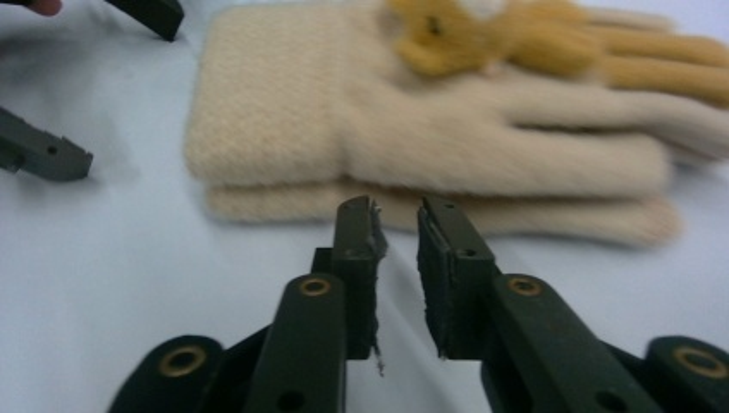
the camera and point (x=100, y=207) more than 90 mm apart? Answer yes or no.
yes
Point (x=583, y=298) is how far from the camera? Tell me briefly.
Point (x=583, y=298) lies at roughly 123 mm from the camera.
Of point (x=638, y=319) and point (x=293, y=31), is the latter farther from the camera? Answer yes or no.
yes
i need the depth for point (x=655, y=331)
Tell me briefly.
The estimated depth of point (x=655, y=331) from the camera is 117 mm.
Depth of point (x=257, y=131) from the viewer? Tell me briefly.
Seen from the camera, point (x=257, y=131) lies at a depth of 125 mm.
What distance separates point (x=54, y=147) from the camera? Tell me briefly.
Point (x=54, y=147) is at a depth of 134 mm.
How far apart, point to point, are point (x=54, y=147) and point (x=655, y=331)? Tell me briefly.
The segment joining point (x=54, y=147) and point (x=655, y=331) has a length of 213 mm.
